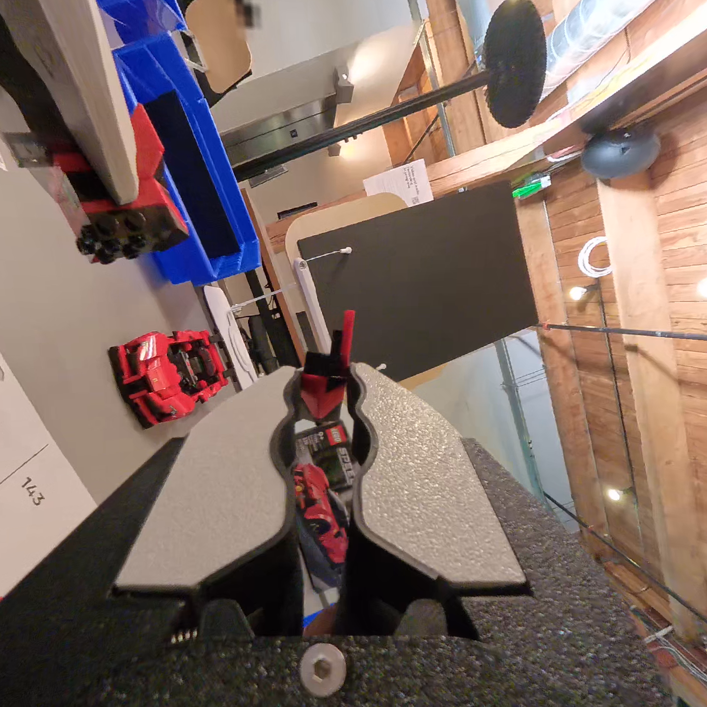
the point at (607, 409) distance from viewpoint	14.1 feet
measured depth of the built red lego car at (170, 377)	1.0 feet
the point at (585, 29) observed depth	7.6 feet
camera-to-lego box at (328, 482) distance	2.2 feet
the point at (178, 607) / the built red lego car at (170, 377) distance	0.9 feet
depth reading for the point at (139, 249)	0.4 feet
